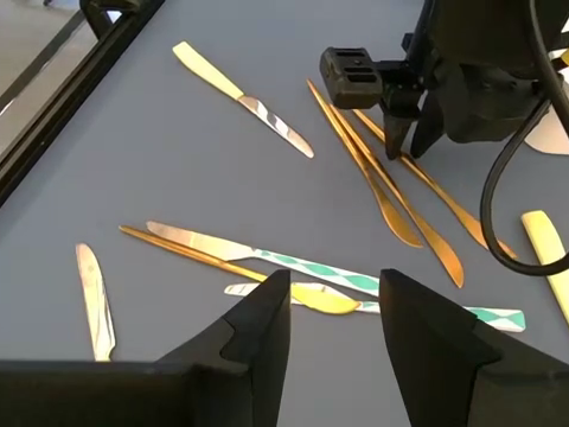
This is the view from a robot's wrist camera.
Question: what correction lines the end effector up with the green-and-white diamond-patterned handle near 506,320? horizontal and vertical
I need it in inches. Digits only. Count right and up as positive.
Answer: [+5.7, -4.6]

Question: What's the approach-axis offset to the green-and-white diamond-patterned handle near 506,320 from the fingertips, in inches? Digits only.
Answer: 5.8

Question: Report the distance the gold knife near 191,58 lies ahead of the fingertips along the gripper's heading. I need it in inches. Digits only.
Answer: 14.7

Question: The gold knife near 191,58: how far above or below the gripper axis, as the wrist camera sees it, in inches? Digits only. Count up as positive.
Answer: +3.0

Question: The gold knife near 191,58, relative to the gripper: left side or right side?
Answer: left

